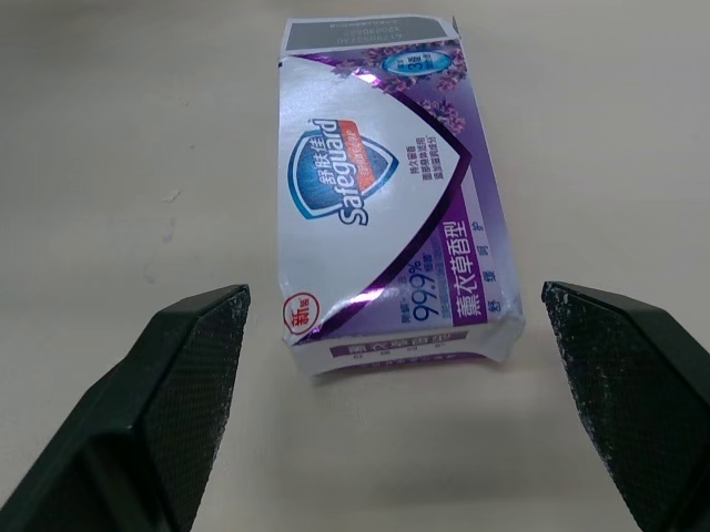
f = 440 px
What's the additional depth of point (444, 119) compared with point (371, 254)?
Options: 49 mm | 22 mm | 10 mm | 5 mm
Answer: 22 mm
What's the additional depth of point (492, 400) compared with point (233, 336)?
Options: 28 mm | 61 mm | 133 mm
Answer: 28 mm
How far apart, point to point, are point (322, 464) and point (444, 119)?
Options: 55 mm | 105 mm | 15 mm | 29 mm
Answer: 105 mm
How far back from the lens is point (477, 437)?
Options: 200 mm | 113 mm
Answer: 113 mm
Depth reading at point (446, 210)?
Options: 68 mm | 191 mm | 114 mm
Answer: 114 mm
